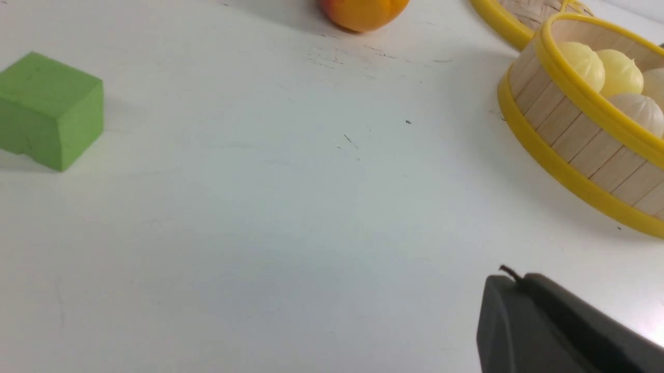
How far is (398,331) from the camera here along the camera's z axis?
22.6 cm

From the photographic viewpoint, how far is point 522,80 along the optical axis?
0.394 m

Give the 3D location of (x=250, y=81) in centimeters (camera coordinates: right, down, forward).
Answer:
(-5.6, -7.5, 31.5)

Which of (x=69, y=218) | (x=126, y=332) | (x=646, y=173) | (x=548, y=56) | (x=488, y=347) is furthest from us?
(x=548, y=56)

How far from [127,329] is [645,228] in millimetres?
360

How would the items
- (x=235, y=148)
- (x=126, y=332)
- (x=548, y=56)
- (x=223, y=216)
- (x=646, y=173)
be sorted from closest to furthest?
1. (x=126, y=332)
2. (x=223, y=216)
3. (x=235, y=148)
4. (x=646, y=173)
5. (x=548, y=56)

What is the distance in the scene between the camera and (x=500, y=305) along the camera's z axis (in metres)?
0.101

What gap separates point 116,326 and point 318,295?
0.287ft

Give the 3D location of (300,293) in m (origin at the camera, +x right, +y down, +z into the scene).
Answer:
(-0.016, 0.048, 0.221)

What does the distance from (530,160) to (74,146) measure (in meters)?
0.316

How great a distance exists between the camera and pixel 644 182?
1.102 ft

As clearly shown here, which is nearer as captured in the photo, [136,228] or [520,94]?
[136,228]

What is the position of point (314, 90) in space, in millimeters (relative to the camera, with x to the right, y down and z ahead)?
(-14, -73, 334)

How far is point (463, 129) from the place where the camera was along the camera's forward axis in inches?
14.52

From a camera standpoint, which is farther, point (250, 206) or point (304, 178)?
point (304, 178)

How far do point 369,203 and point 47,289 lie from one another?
16.5cm

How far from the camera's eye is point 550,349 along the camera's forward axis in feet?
0.284

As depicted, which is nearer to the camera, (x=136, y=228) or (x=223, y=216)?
(x=136, y=228)

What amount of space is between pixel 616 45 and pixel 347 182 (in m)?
0.359

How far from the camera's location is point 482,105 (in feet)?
1.329

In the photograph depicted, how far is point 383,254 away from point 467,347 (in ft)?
0.205

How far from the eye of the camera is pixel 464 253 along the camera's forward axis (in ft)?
0.907

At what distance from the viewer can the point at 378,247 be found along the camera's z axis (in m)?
0.257
